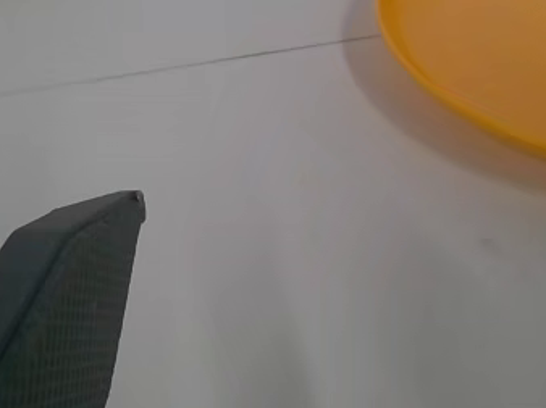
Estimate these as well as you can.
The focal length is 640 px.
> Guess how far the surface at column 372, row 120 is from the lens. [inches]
Roughly 10.3 in.
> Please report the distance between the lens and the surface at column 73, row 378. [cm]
About 7.5 cm from the camera.
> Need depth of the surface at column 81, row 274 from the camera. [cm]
Somewhere near 7.7 cm.
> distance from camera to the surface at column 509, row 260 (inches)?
Roughly 8.2 in.
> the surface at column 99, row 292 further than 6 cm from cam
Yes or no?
Yes
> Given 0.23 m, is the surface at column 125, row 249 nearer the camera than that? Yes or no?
Yes
